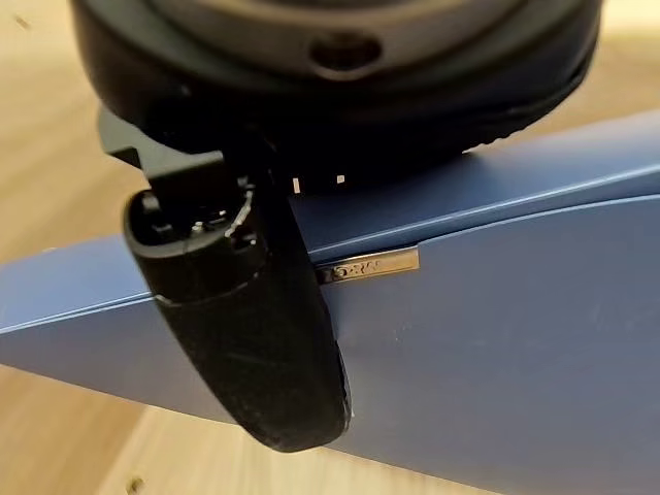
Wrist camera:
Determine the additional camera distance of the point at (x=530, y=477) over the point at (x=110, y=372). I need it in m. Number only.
0.030
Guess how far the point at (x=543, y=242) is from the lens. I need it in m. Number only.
0.084
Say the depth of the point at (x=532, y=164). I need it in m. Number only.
0.086
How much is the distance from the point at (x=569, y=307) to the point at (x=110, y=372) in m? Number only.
0.154
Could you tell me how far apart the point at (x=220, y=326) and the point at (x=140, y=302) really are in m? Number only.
0.050
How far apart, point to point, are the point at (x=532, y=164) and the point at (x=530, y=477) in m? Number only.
0.141
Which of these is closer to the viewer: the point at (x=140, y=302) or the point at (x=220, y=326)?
point at (x=220, y=326)
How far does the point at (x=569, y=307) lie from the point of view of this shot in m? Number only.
0.098
